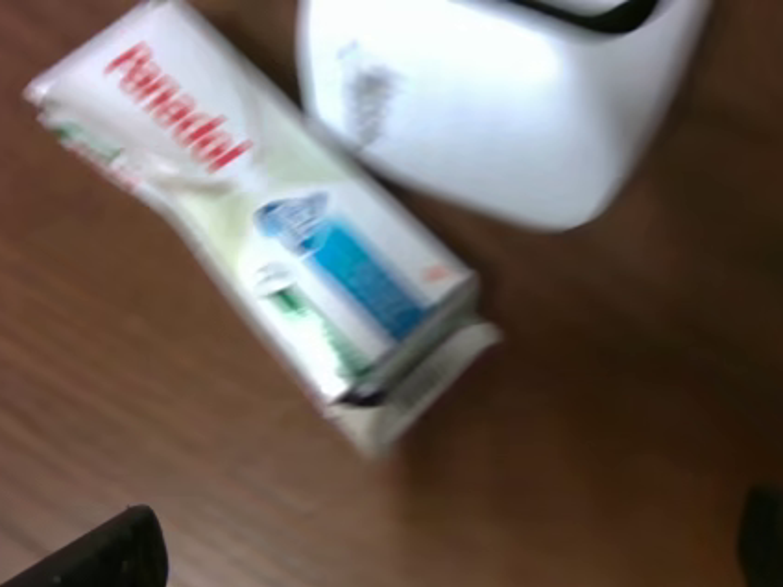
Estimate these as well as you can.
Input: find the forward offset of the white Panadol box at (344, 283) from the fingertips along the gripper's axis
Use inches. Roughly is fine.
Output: 3
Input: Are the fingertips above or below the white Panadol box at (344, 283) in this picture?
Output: below
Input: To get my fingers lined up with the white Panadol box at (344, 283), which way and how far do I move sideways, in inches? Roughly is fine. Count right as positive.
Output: -1
